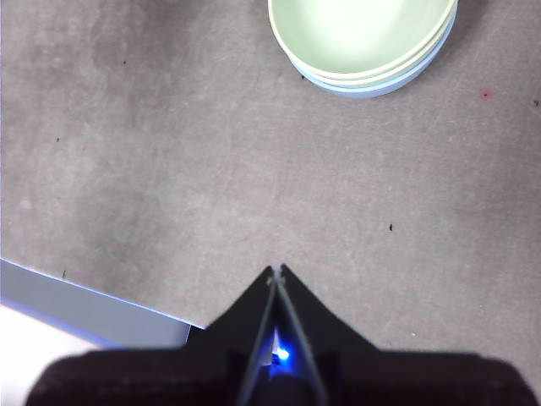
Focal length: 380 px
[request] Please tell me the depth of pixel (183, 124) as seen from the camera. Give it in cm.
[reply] Approx. 40.4 cm
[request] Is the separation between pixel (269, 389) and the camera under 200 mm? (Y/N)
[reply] Y
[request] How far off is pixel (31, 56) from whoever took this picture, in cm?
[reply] Approx. 49.3 cm
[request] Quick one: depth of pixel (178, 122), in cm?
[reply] Approx. 40.7 cm
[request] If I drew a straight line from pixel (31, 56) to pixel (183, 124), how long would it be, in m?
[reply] Approx. 0.259 m
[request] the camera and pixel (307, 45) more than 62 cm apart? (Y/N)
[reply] N
